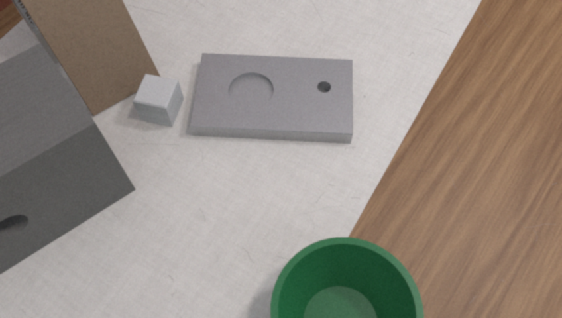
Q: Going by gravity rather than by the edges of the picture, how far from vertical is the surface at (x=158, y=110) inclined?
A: 0°.
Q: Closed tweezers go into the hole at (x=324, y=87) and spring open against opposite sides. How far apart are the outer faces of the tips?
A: 1.1 centimetres.
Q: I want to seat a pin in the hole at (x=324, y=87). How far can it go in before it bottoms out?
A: 1.0 centimetres.
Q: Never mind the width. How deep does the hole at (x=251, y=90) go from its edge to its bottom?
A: 0.4 centimetres.
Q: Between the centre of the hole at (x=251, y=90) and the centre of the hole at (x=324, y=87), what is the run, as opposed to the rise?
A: 5.8 centimetres.
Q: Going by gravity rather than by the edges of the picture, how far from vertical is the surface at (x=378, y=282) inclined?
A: 23°.
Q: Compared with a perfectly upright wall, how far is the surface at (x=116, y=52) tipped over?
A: 27°.
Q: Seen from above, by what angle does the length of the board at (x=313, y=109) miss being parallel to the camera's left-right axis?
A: 4°.
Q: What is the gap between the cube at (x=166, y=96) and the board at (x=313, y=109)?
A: 1.2 centimetres.
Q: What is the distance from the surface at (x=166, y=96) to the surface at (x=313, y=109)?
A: 11.2 centimetres.
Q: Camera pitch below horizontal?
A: 62°.
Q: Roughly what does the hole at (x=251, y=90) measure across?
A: 3.6 centimetres.
